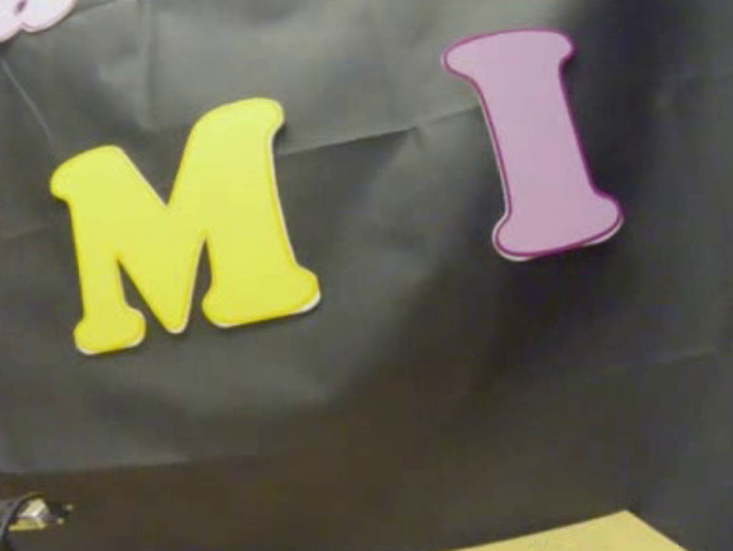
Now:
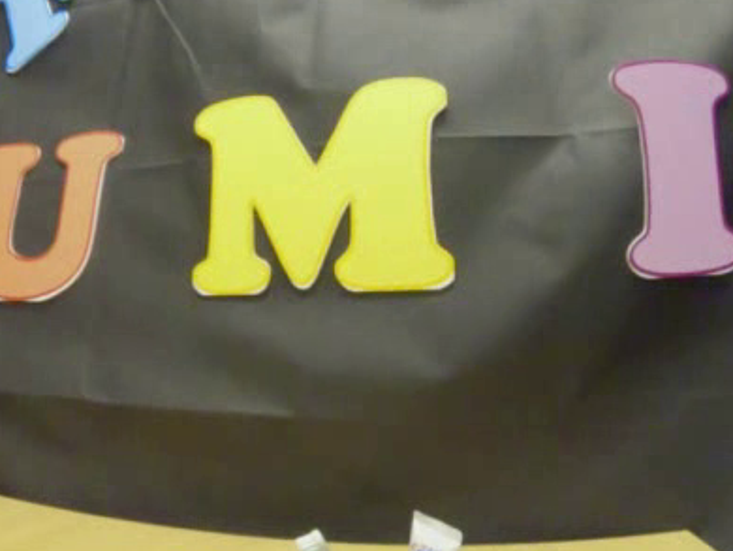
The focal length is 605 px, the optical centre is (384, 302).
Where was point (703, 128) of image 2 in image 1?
[553, 94]
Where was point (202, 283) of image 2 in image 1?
[84, 342]
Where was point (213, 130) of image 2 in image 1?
[68, 188]
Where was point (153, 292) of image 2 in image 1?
[43, 358]
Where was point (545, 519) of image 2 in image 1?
[467, 524]
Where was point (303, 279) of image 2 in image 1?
[176, 322]
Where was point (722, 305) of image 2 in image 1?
[610, 273]
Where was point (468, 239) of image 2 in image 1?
[328, 253]
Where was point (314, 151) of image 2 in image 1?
[164, 191]
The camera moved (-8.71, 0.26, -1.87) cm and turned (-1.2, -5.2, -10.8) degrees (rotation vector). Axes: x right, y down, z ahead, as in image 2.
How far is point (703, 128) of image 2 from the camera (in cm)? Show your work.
Match in image 1: (553, 94)
Lens distortion: too large to triangulate
Estimated depth ≈ 63.3 cm
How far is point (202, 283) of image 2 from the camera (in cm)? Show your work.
Match in image 1: (84, 342)
Lens distortion: too large to triangulate
Estimated depth ≈ 78.6 cm
